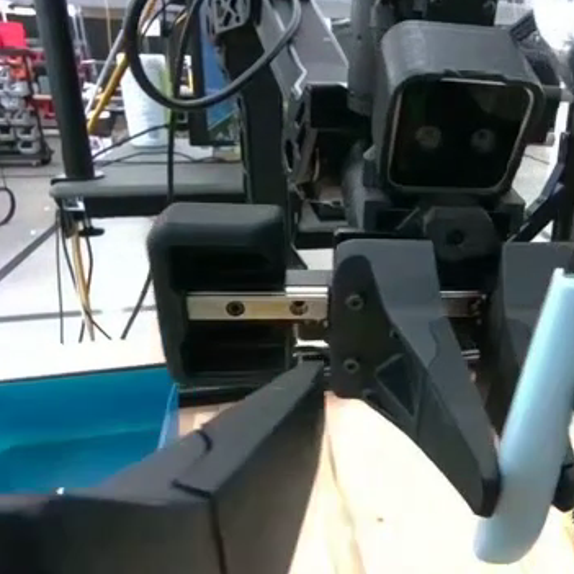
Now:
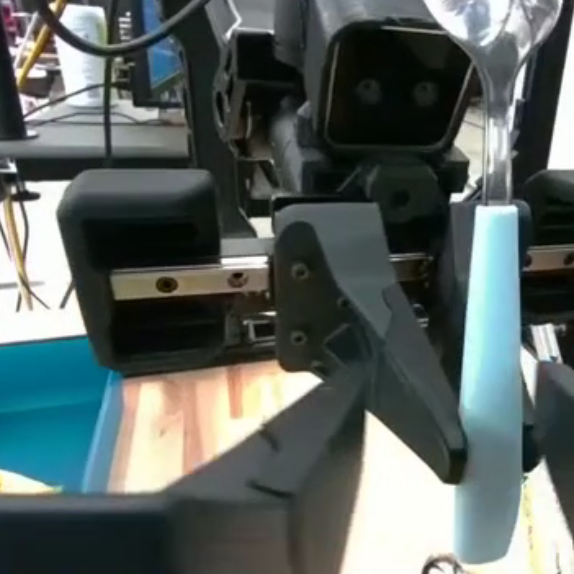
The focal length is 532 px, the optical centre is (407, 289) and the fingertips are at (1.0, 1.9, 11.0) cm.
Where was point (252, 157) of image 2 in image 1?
[320, 199]
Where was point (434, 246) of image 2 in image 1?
[487, 284]
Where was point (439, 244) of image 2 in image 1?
[491, 283]
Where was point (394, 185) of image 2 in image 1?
[450, 225]
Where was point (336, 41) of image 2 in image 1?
[398, 93]
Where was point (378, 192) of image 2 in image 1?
[434, 230]
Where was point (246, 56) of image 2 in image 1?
[319, 107]
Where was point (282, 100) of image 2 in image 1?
[352, 146]
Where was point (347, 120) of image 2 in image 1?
[408, 164]
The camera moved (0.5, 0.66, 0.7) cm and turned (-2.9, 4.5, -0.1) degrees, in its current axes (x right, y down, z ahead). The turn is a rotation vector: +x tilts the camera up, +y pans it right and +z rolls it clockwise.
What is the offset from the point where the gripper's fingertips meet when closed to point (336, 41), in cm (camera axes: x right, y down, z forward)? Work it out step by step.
In image 1: (398, 93)
Lens distortion: small
Corrected for the turn = (398, 93) rotated by (2.9, -4.5, 0.1) degrees = (356, 61)
Parallax in x = 356 - 336 = 20 px
Pixels from centre = 356 - 407 = -51 px
Depth = (focal length * move right - pixels from centre * move ahead) / parallax = (532 * 0.5 - (-51) * 0.7) / 20 = (266 - (-35.7)) / 20 = 301.7 / 20 = 15.1 cm
Right of the camera = (x - centre x) * depth / focal length = (336 - 407) * 15.1 / 532 = -2.0 cm
Down from the camera = (y - centre y) * depth / focal length = (41 - 289) * 15.1 / 532 = -7.0 cm
Offset = (right, down, depth) - fingertips = (-2.0, -7.0, 15.1) - (1.0, 1.9, 11.0) = (-3.0, -8.9, 4.1) cm
Is that point where the fingertips would close? no
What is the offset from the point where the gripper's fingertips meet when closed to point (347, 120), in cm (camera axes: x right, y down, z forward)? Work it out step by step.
In image 1: (408, 164)
Lens distortion: small
Corrected for the turn = (408, 164) rotated by (2.9, -4.5, 0.1) degrees = (366, 135)
Parallax in x = 366 - 347 = 19 px
Pixels from centre = 366 - 407 = -41 px
Depth = (focal length * move right - pixels from centre * move ahead) / parallax = (532 * 0.5 - (-41) * 0.7) / 19 = (266 - (-28.7)) / 19 = 294.7 / 19 = 15.5 cm
Right of the camera = (x - centre x) * depth / focal length = (347 - 407) * 15.5 / 532 = -1.7 cm
Down from the camera = (y - centre y) * depth / focal length = (120 - 289) * 15.5 / 532 = -4.9 cm
Offset = (right, down, depth) - fingertips = (-1.7, -4.9, 15.5) - (1.0, 1.9, 11.0) = (-2.7, -6.8, 4.5) cm
Is that point where the fingertips would close? no
